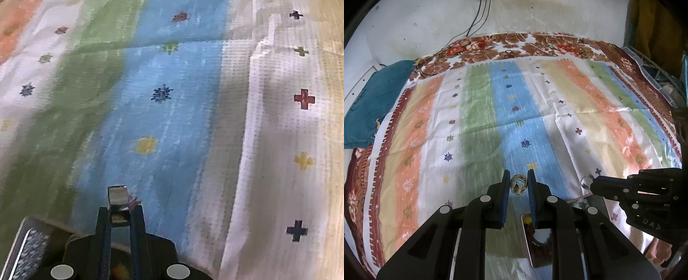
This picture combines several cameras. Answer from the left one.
Could you tell me how far apart the surface at column 313, row 169 and the surface at column 38, row 46 really are? [centimeters] Reply in plain English.
Taking depth into account, the surface at column 313, row 169 and the surface at column 38, row 46 are 39.2 cm apart.

Of the surface at column 293, row 149 and the surface at column 244, row 65, which one is farther from the camera? Reply in plain English.
Comparing how far the surface at column 244, row 65 and the surface at column 293, row 149 are from the camera, the farther is the surface at column 244, row 65.

distance camera the surface at column 313, row 169
[centimeters] Reply in plain English.
In camera coordinates, the surface at column 313, row 169 has a depth of 21.2 cm.

Need depth of the surface at column 38, row 46 from the camera. [centimeters] Reply in plain English.
From the viewpoint of this photo, the surface at column 38, row 46 is 38.3 cm away.

Taking 20 cm as the threshold, is the surface at column 167, row 162 beyond it from the camera? (yes/no)
Yes.

i need the depth for the surface at column 189, row 202
[centimeters] Reply in plain English.
The distance from the camera to the surface at column 189, row 202 is 23.0 cm.

How much distance lies between the surface at column 189, row 202 and the surface at column 293, row 149, point to point? [centimeters] Reply in plain English.
The distance of the surface at column 189, row 202 from the surface at column 293, row 149 is about 9.6 cm.

